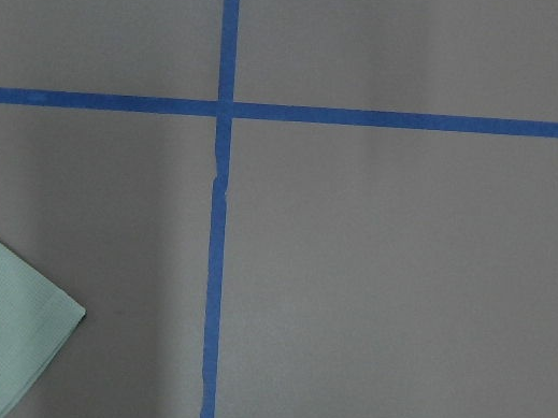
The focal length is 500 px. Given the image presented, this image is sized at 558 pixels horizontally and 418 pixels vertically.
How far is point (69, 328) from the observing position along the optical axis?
328mm

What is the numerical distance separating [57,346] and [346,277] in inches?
7.87

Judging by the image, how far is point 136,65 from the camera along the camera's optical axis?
0.315 m

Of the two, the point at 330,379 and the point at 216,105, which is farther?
the point at 330,379

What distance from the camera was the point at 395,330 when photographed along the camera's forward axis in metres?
0.342

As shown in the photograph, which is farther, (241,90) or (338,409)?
(338,409)

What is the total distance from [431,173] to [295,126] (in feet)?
0.314

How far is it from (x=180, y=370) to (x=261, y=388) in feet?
0.187

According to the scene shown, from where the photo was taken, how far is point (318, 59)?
32.1cm

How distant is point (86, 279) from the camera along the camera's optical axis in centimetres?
32.7

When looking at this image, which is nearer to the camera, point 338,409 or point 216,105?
point 216,105

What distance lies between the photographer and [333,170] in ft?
1.078

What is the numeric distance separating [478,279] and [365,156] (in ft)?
0.376

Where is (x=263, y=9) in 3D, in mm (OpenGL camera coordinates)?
(-10, 127, -315)

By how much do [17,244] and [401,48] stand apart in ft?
0.924

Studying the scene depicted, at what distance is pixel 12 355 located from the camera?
32.8 centimetres

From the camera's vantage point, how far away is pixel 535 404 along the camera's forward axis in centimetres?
35.2

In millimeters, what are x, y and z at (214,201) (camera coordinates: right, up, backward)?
(-43, 5, -326)

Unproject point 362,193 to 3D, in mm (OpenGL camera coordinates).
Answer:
(55, 10, -331)

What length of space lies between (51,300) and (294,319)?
0.163 m

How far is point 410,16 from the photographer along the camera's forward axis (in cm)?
32.1
